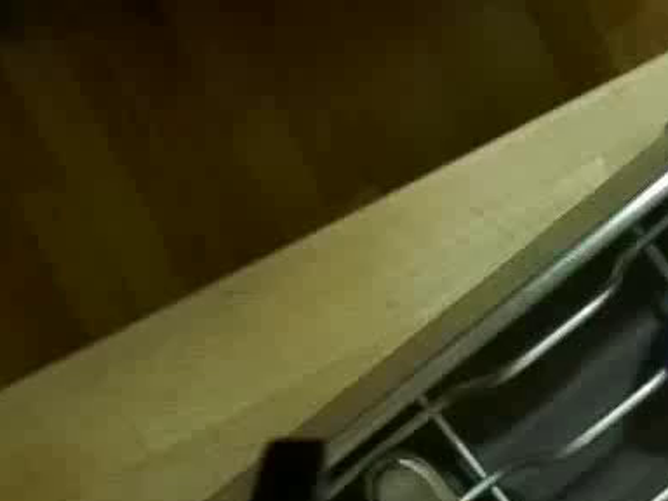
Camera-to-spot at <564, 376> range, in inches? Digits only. 16.9
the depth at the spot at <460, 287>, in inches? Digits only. 18.2
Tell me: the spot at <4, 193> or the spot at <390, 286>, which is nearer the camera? spot at <390, 286>
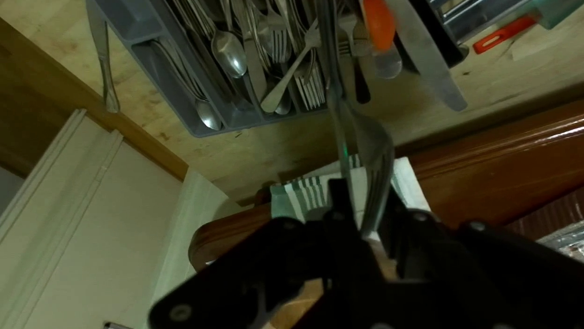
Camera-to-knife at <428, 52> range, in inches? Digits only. 10.5
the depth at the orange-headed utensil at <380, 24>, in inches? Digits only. 11.3
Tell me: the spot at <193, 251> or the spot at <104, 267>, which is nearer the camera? spot at <193, 251>
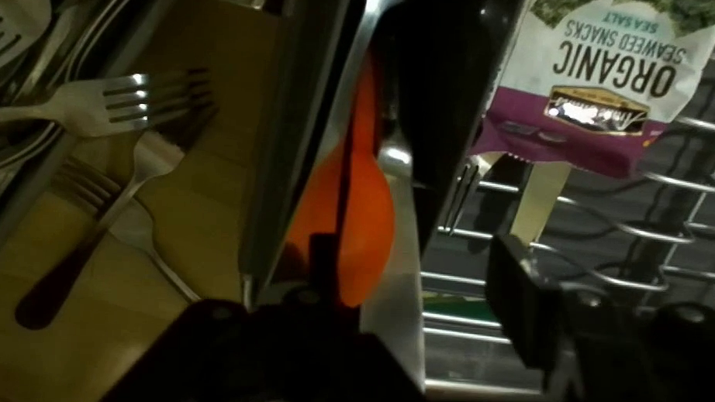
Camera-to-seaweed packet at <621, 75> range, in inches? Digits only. 10.1
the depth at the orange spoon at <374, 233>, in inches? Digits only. 6.5
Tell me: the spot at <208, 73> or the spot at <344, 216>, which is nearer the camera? spot at <344, 216>
